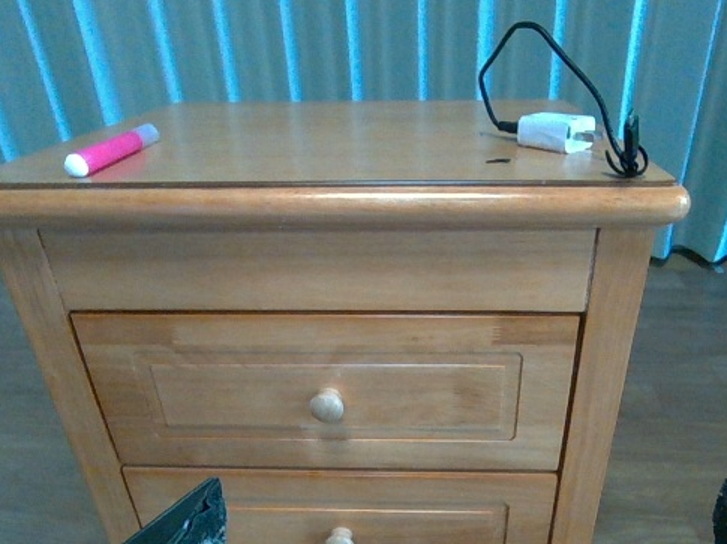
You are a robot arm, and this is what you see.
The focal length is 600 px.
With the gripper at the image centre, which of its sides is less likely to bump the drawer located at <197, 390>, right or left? right
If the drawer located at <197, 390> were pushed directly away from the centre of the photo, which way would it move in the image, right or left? left
